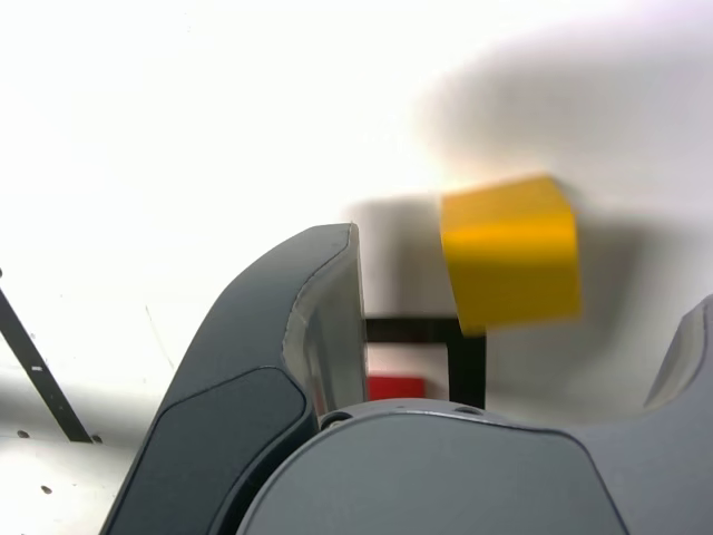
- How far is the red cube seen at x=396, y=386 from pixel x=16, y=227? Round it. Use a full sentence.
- The real-world distance between the red cube seen at x=396, y=386 and pixel x=16, y=227 is approximately 0.21 m.
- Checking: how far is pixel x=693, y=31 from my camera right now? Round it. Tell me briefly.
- The camera is separated from pixel x=693, y=31 by 0.14 m.
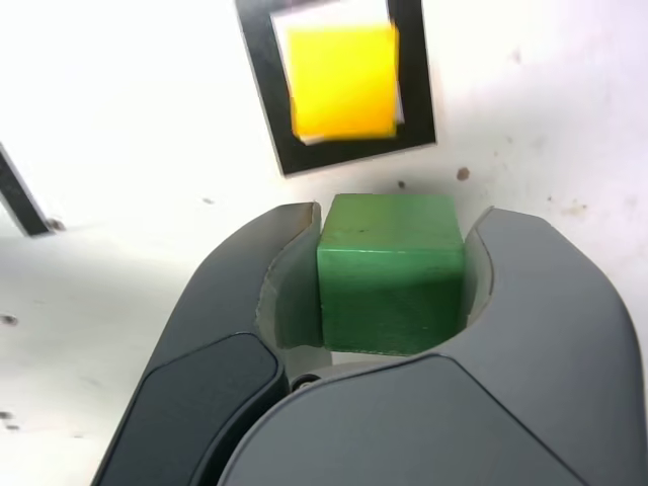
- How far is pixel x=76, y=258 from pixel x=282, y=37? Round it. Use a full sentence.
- The real-world distance between pixel x=76, y=258 and pixel x=282, y=37 is approximately 0.21 m.
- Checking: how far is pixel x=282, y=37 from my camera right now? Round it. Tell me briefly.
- The camera is separated from pixel x=282, y=37 by 0.22 m.
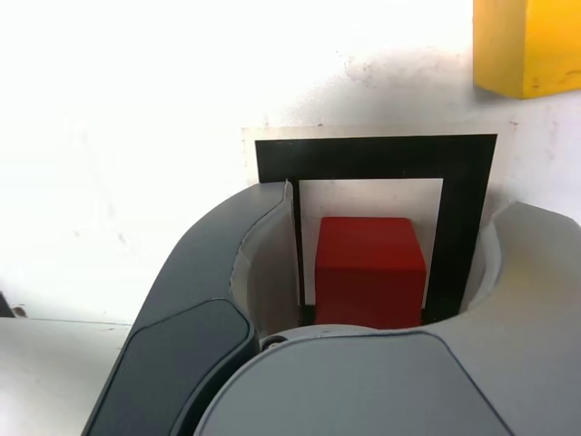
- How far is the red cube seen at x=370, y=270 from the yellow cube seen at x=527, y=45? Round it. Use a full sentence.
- The real-world distance between the red cube seen at x=370, y=270 and the yellow cube seen at x=527, y=45 is approximately 0.08 m.
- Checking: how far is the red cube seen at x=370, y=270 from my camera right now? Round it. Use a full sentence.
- The camera is separated from the red cube seen at x=370, y=270 by 0.13 m.
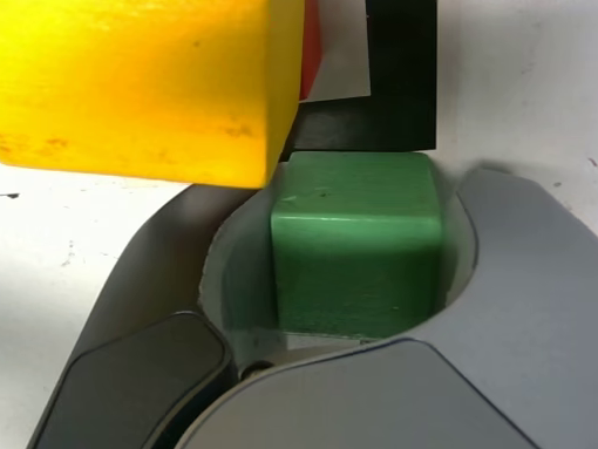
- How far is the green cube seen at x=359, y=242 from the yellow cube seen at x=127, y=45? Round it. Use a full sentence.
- The real-world distance between the green cube seen at x=359, y=242 and the yellow cube seen at x=127, y=45 is approximately 0.07 m.
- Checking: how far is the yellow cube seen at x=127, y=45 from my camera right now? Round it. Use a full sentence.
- The camera is separated from the yellow cube seen at x=127, y=45 by 0.05 m.
